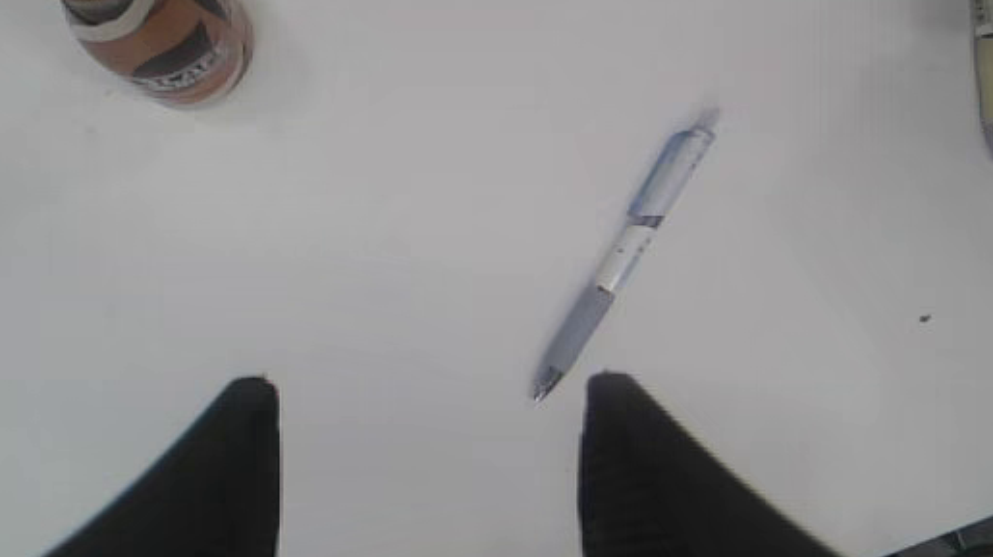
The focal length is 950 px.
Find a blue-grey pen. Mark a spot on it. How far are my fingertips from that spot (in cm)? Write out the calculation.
Where the fingertips would meet: pixel (430, 444), depth ≈ 12.0 cm
Blue-grey pen: pixel (687, 147), depth ≈ 41.2 cm
Forward = object depth - fingertip depth = 41.2 - 12.0 = 29.2 cm
Right of the fingertips ≈ 11.7 cm
Down from the fingertips ≈ -5.2 cm
Straight-line distance = √(forward² + right² + down²) = √(29.2² + 11.7² + (-5.2)²) = 31.9 cm
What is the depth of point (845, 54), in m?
0.42
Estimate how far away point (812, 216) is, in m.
0.42
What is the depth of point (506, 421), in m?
0.41
